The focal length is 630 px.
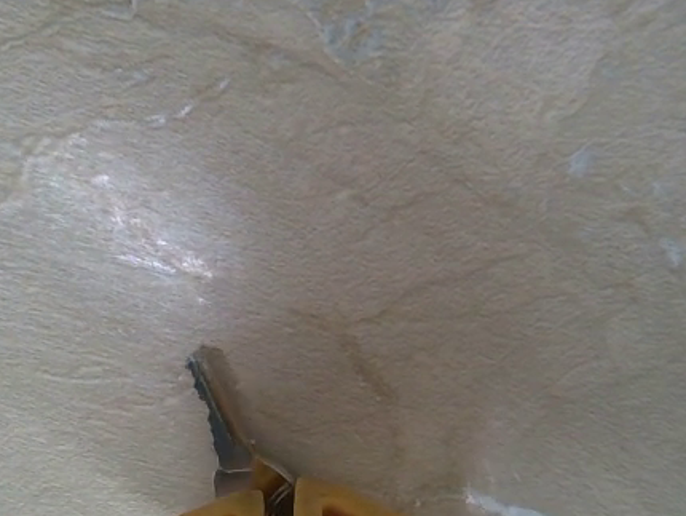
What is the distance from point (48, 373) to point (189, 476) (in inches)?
1.03

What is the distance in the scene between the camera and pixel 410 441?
8.6 cm

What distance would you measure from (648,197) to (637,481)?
0.127 ft

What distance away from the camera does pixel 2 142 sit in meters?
0.08

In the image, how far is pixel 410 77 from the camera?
7.3 cm

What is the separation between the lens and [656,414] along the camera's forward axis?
0.271 ft

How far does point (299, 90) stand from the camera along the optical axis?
0.07 meters

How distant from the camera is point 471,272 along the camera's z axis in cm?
7.9

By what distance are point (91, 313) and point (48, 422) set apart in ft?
0.07

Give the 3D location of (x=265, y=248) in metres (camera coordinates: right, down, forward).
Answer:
(-0.010, -0.001, 0.080)

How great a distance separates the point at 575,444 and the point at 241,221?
53mm

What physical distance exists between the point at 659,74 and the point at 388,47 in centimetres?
2.9

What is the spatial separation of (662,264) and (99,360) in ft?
0.24

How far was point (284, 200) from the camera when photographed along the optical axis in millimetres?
78

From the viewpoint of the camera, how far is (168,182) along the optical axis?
0.08m

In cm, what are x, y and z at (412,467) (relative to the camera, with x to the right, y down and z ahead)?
(1.0, 2.9, 8.8)

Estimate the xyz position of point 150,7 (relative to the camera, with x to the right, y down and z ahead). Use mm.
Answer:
(-23, -29, 72)

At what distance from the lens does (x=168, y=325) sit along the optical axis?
0.08 meters
